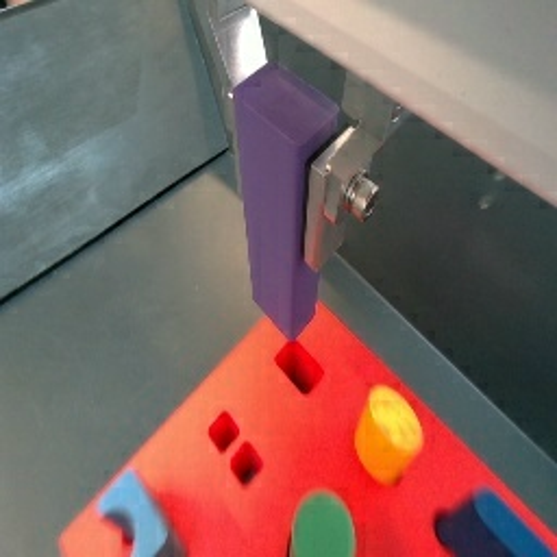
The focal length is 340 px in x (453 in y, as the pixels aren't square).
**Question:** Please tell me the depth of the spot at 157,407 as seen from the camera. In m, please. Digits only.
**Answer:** 0.312

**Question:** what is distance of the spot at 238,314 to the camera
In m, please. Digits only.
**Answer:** 0.360

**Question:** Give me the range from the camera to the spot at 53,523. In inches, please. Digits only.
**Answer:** 10.5

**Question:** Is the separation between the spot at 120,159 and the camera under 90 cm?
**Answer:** yes

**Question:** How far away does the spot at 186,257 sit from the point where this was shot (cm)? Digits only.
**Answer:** 39.9

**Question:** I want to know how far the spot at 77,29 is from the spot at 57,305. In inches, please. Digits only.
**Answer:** 10.0

